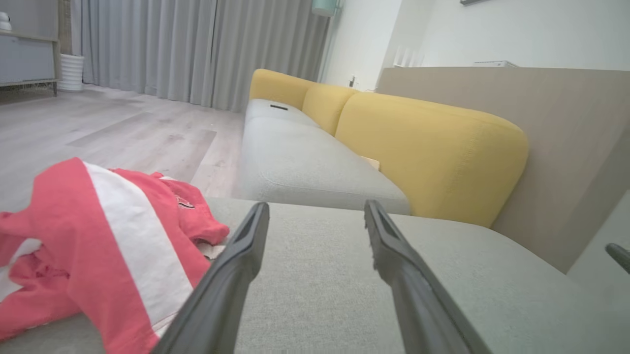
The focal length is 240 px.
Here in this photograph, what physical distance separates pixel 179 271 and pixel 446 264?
40.2 centimetres

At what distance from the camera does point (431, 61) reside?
68.87 inches

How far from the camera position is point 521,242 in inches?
32.44

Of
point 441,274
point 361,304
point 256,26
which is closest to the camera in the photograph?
point 361,304

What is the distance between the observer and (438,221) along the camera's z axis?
2.032 feet

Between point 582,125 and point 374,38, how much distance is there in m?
1.778

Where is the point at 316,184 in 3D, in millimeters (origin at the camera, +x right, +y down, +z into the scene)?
(3, -11, 733)

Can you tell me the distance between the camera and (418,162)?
0.915 meters

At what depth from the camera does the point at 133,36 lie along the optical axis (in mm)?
2903

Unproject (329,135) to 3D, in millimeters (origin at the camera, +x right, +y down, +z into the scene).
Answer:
(86, -319, 1479)

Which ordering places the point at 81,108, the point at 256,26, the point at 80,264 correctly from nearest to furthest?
the point at 80,264, the point at 81,108, the point at 256,26

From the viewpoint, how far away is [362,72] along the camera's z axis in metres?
2.196

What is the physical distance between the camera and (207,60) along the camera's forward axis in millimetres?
3209

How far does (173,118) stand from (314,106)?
143.5 cm

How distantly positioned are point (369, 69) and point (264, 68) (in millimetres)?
1958

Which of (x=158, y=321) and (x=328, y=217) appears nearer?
(x=158, y=321)

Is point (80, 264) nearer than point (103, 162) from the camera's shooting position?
Yes

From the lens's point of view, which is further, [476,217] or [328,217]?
[476,217]

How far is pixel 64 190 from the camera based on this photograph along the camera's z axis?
0.203 meters

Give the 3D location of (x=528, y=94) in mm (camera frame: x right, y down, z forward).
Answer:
(790, -348, 856)

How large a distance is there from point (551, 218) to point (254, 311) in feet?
3.174

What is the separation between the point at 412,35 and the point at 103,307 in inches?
89.09

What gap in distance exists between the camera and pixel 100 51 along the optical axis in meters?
2.867
